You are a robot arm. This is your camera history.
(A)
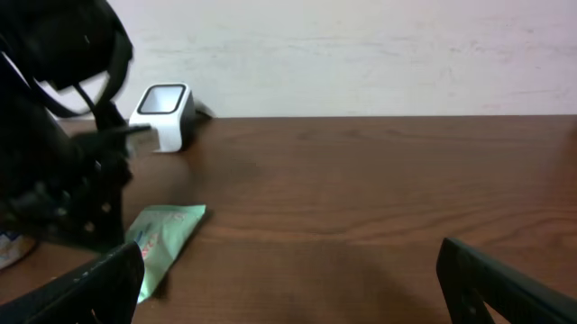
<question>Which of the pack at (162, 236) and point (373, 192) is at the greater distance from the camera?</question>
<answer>point (373, 192)</answer>
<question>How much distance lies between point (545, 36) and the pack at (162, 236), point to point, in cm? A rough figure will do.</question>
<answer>67 cm</answer>
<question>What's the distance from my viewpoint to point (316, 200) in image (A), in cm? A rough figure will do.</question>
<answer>37 cm</answer>
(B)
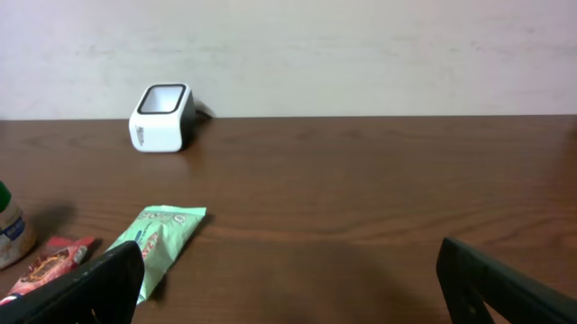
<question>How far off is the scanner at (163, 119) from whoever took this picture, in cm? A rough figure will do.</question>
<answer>46 cm</answer>
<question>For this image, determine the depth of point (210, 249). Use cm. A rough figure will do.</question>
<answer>31 cm</answer>
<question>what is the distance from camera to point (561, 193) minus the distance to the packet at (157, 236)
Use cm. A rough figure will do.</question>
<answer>8 cm</answer>
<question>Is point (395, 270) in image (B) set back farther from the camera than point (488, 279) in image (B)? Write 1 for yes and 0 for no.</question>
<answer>1</answer>
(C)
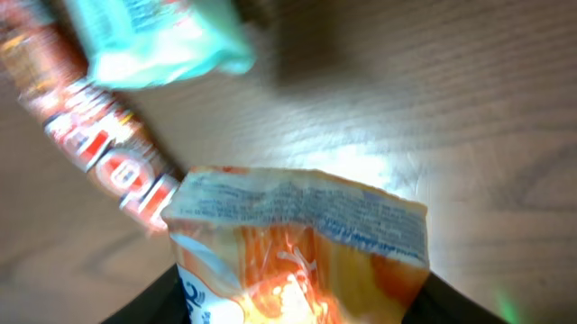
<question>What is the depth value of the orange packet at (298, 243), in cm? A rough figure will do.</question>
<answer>6 cm</answer>
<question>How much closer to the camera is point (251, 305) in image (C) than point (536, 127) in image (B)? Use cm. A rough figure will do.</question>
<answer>46 cm</answer>
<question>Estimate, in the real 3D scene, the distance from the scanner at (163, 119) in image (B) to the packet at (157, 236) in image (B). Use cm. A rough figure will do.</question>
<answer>23 cm</answer>
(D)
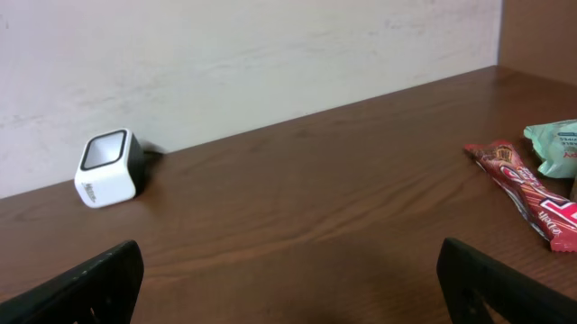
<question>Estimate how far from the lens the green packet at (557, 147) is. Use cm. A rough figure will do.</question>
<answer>32 cm</answer>
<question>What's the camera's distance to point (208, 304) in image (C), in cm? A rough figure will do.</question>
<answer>7 cm</answer>
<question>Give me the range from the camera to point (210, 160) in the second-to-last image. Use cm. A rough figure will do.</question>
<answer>18 cm</answer>
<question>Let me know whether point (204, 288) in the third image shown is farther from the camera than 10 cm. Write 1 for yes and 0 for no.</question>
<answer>0</answer>
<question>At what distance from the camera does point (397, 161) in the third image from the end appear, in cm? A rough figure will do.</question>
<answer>44 cm</answer>
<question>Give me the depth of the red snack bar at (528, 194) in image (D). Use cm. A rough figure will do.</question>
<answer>29 cm</answer>
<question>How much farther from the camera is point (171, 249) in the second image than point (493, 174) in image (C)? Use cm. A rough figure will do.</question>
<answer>13 cm</answer>
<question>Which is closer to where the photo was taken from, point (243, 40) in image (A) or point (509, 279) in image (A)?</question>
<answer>point (509, 279) in image (A)</answer>
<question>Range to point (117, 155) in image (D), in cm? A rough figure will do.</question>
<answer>47 cm</answer>
